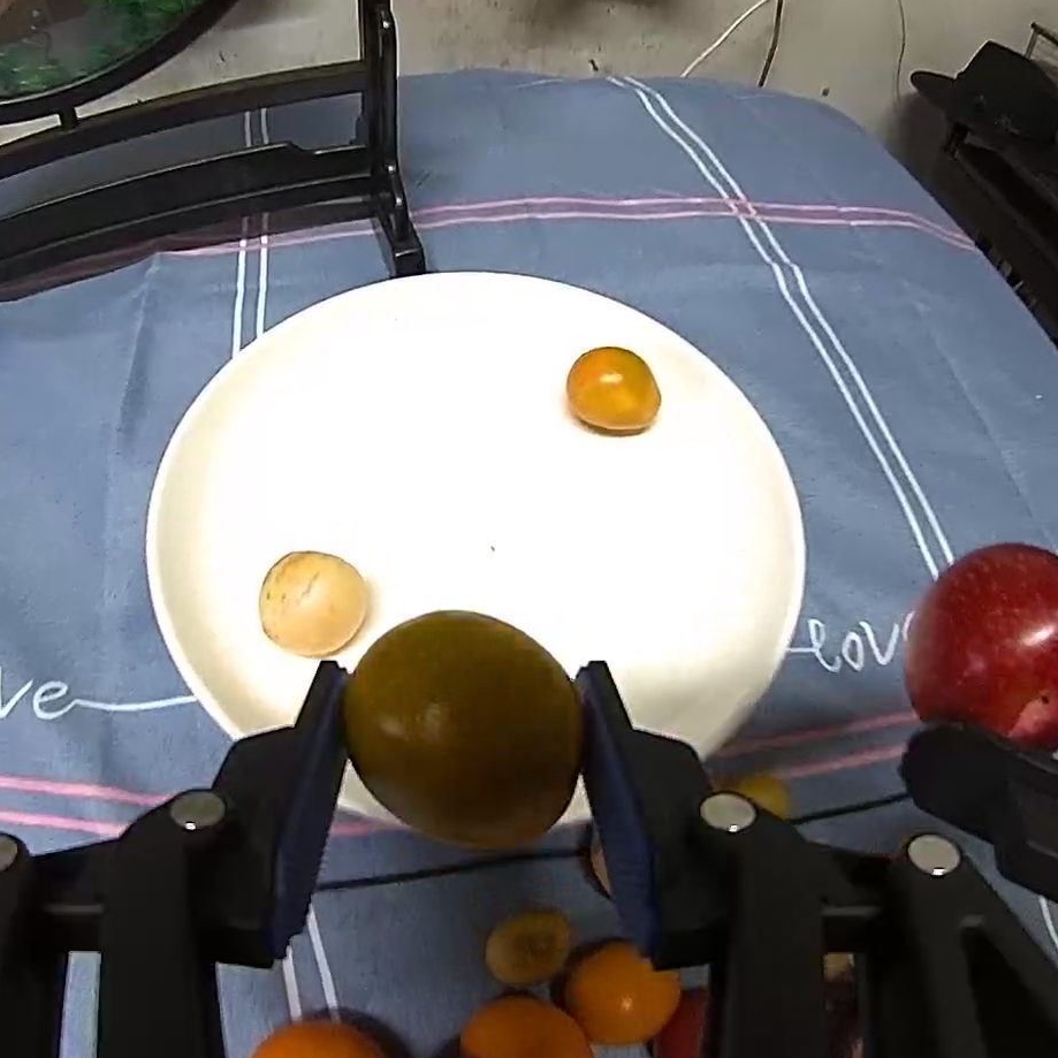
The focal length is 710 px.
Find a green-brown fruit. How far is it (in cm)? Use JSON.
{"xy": [464, 723], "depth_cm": 9.7}
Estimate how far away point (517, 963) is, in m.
0.18
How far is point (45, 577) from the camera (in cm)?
27.0
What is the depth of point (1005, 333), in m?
0.36
